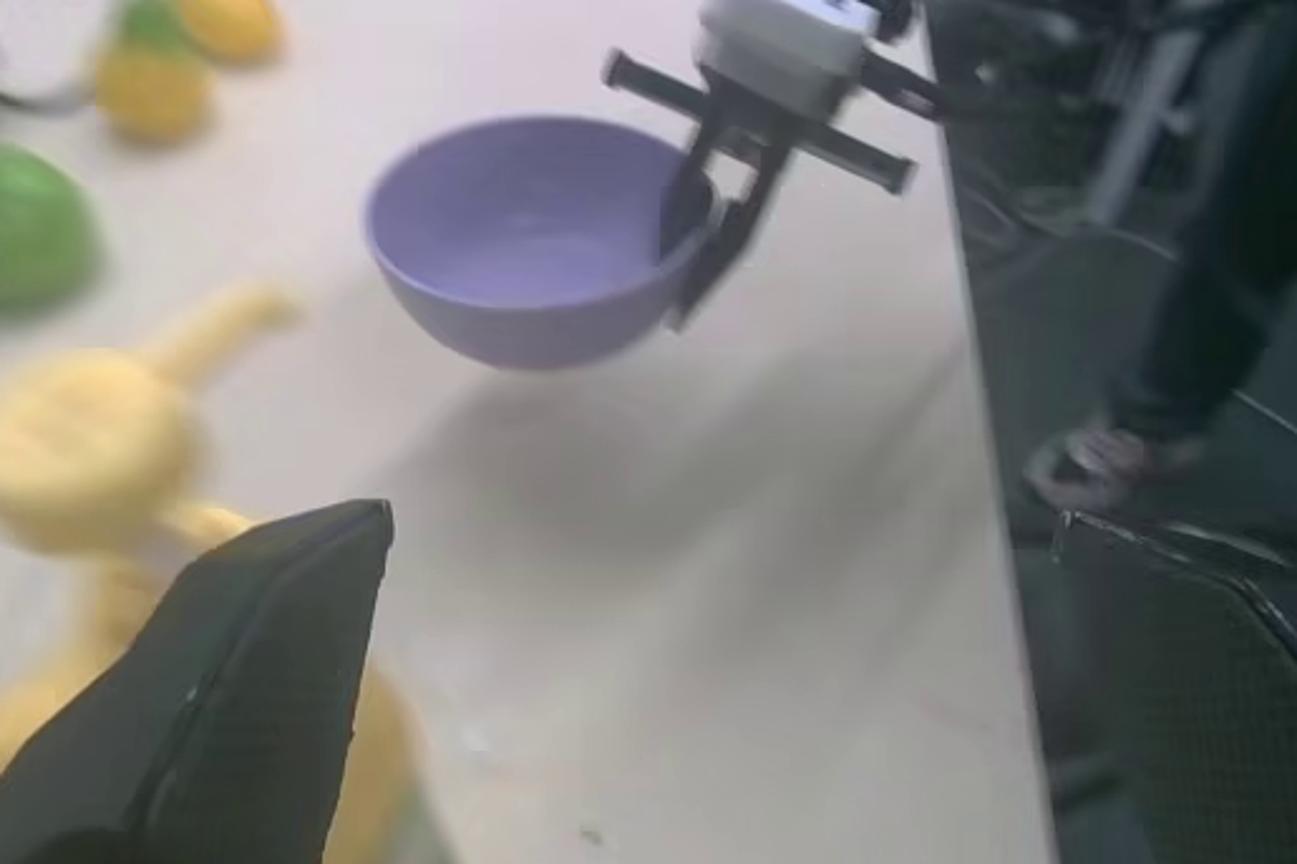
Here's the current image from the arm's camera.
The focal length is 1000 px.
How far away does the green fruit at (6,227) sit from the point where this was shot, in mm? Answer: The green fruit at (6,227) sits about 435mm away.
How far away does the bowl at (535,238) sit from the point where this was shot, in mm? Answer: The bowl at (535,238) sits about 408mm away.
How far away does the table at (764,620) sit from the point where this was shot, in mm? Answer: The table at (764,620) sits about 359mm away.
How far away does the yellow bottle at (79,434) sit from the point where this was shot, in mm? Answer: The yellow bottle at (79,434) sits about 152mm away.
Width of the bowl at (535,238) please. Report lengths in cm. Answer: It measures about 12.2cm.
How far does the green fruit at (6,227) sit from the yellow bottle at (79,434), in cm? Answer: Best guess: 36.1cm.
